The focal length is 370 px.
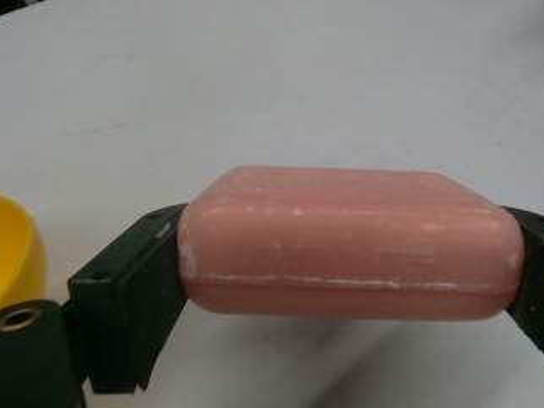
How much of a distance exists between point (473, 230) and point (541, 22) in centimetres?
26.9

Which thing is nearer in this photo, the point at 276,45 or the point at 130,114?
the point at 130,114

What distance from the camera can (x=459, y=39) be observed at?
24.2 centimetres

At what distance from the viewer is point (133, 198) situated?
0.617 ft

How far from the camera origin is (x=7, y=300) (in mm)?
104

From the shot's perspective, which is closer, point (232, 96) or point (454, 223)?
point (454, 223)

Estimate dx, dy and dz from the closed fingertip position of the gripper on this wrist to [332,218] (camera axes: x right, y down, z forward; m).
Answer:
(-0.008, -0.004, -0.037)

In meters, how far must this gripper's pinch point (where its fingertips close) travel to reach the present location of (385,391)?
0.065

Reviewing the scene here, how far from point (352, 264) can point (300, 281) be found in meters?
0.011

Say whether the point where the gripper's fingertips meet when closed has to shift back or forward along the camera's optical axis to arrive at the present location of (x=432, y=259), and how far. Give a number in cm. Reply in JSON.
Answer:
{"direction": "back", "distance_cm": 3.9}

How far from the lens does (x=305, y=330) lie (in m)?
0.143

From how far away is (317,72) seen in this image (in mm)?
234

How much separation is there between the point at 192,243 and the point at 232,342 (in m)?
0.079

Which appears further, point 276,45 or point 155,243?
point 276,45

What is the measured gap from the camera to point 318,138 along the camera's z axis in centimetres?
20.1

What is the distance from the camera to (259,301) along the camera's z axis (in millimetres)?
78

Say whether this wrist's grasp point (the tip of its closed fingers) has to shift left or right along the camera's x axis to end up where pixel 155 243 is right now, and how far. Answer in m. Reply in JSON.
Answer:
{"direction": "left", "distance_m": 0.044}

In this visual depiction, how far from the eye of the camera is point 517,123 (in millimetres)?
195

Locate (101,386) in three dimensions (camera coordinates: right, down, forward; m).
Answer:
(-0.032, 0.034, 0.071)

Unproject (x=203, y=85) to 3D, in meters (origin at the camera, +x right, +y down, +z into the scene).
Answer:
(-0.043, -0.074, 0.234)

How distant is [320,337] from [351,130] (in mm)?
114

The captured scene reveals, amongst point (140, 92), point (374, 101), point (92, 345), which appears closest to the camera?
point (92, 345)

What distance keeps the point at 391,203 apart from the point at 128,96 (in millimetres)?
206

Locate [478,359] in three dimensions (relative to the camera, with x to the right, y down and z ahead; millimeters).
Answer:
(76, 58, 130)

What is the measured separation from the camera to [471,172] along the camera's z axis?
7.03 inches

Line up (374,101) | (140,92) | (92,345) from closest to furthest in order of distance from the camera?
(92,345) → (374,101) → (140,92)

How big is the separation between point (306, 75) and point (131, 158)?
4.59 inches
